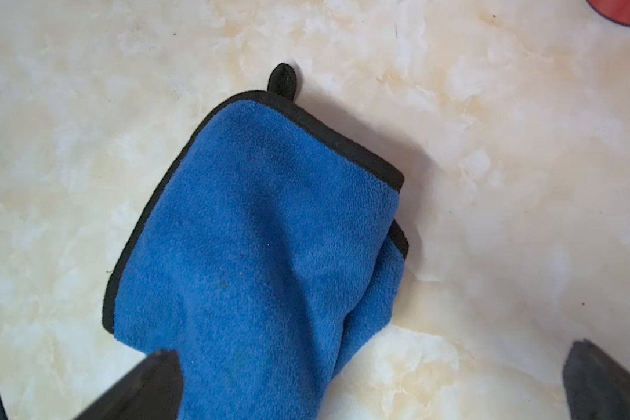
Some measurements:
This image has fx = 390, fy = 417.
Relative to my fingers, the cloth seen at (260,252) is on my left.
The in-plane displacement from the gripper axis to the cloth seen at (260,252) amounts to 5.5 centimetres left and 3.8 centimetres down.
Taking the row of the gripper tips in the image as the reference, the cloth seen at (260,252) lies above it.
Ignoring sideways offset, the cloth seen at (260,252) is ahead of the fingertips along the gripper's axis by 8.8 centimetres.
